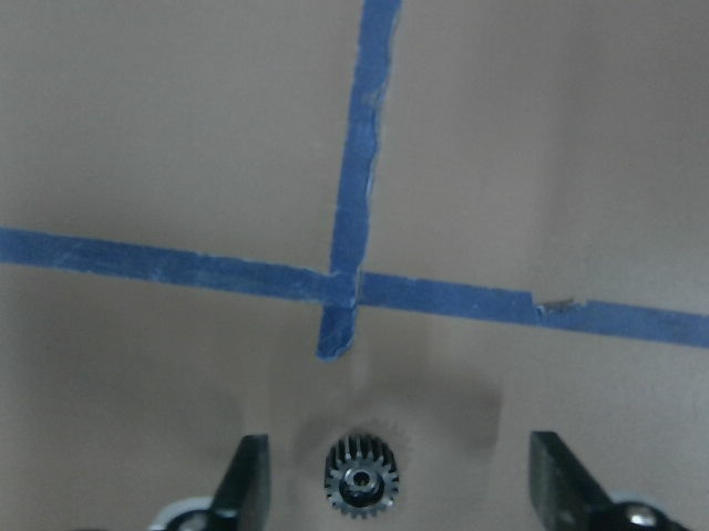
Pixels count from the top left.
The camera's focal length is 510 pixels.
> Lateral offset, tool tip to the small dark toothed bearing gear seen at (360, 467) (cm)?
left: 1.1
